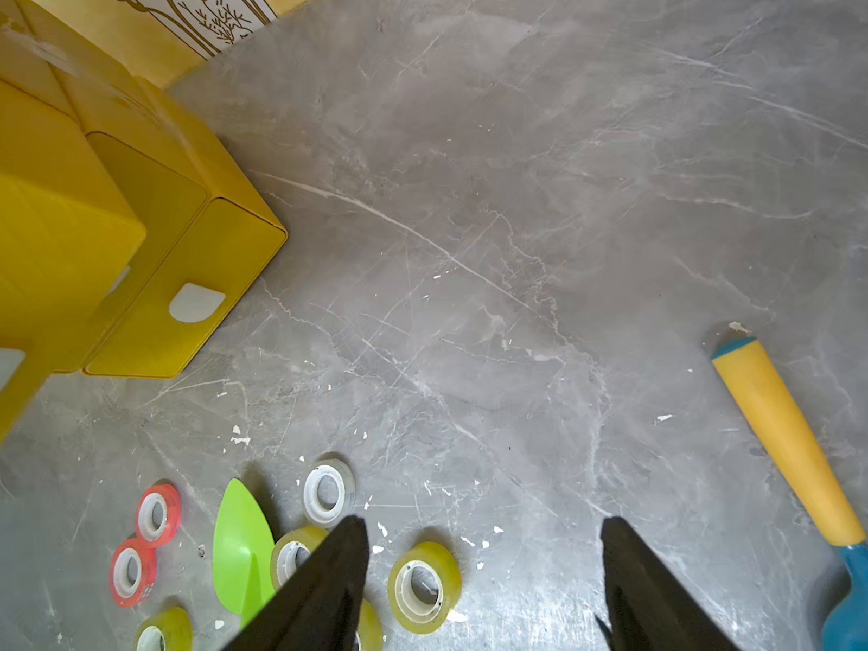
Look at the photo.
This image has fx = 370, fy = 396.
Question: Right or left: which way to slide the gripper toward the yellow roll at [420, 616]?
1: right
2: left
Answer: 2

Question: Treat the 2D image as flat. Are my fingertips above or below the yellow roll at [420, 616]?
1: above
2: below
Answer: 1

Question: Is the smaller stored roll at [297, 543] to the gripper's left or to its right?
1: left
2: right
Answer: 1

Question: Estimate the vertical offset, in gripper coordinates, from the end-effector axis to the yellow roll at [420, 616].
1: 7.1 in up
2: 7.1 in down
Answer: 2

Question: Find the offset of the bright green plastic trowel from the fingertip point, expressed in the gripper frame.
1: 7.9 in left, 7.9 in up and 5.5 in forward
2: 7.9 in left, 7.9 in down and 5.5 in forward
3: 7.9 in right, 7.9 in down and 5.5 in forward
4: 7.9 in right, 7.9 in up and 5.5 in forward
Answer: 2

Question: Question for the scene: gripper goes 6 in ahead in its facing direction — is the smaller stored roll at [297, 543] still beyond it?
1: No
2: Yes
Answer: 1

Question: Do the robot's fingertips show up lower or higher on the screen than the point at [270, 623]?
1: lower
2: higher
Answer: 2

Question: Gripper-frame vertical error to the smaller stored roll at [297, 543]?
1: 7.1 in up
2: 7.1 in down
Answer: 2

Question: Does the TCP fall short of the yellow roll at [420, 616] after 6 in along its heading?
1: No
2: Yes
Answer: 1

